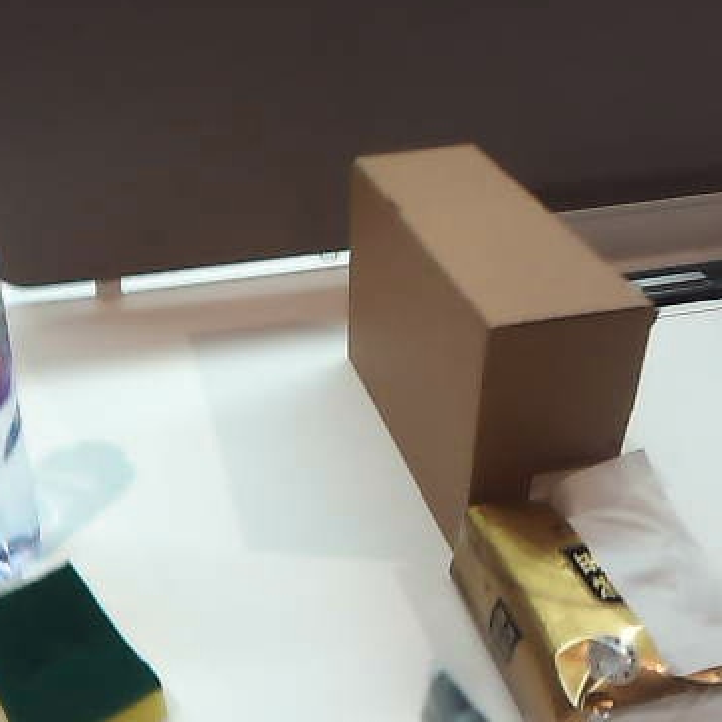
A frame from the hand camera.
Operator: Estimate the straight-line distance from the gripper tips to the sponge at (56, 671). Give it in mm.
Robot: around 383 mm
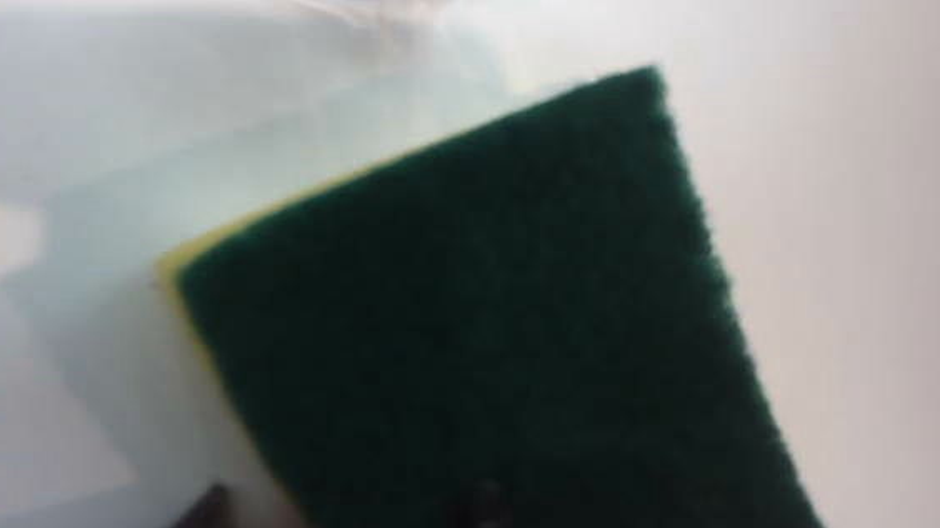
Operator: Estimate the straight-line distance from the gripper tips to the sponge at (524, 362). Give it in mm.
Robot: around 34 mm
